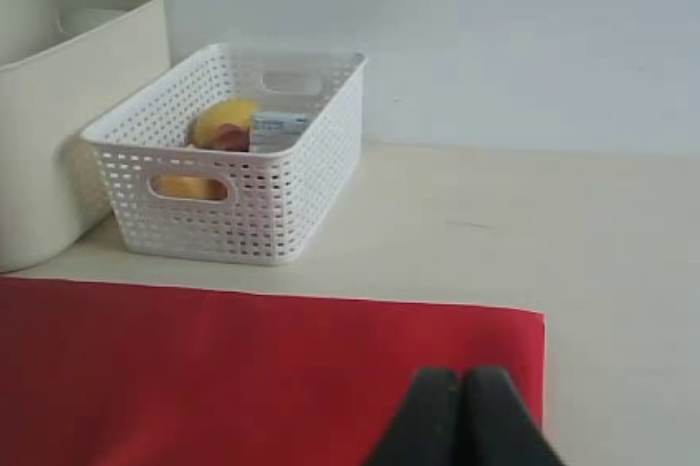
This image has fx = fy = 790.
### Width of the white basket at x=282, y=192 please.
0.211 meters

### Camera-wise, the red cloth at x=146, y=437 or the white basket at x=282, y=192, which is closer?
the red cloth

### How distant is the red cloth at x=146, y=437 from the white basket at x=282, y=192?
0.177 meters

